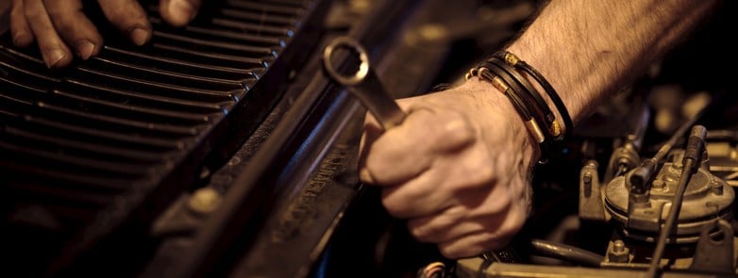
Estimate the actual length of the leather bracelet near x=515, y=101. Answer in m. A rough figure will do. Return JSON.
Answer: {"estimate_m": 0.07}
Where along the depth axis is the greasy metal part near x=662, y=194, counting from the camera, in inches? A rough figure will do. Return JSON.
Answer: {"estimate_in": 23}
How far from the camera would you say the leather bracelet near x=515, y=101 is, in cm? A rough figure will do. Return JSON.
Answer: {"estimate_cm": 62}
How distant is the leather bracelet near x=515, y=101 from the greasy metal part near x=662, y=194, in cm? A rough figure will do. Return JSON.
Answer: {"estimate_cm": 10}
